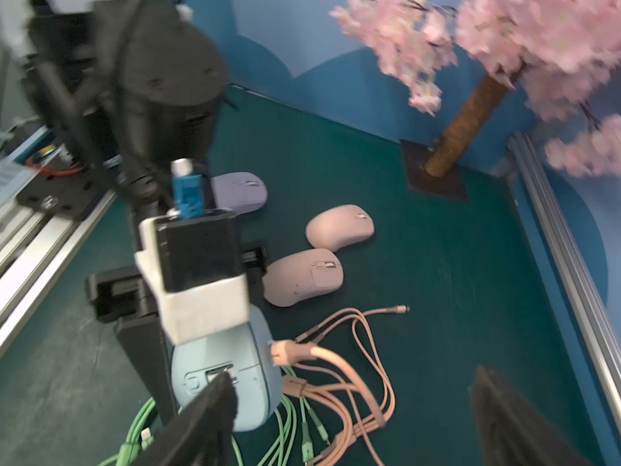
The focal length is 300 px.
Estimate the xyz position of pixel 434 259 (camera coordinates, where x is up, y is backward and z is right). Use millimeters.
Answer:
(-44, -513, 224)

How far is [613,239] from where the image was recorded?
17.60 inches

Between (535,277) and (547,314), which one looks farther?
(535,277)

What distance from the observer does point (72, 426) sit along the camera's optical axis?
31.0cm

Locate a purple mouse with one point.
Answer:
[239, 190]

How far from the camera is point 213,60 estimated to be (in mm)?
169

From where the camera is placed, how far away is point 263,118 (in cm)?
61.1

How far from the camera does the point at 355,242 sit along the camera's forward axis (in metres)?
0.489

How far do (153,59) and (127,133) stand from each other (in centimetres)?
4.0

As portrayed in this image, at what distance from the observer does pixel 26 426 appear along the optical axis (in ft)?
1.002

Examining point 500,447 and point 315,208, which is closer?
point 500,447

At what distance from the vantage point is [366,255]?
0.485m

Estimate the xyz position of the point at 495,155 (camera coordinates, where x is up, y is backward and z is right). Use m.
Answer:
(0.173, -0.659, 0.444)

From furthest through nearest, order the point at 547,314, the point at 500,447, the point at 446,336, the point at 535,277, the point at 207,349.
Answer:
the point at 535,277 → the point at 547,314 → the point at 446,336 → the point at 207,349 → the point at 500,447

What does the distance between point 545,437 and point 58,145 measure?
0.590m

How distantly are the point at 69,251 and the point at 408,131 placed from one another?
2.039ft

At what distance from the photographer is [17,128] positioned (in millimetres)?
464

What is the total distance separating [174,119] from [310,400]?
314mm
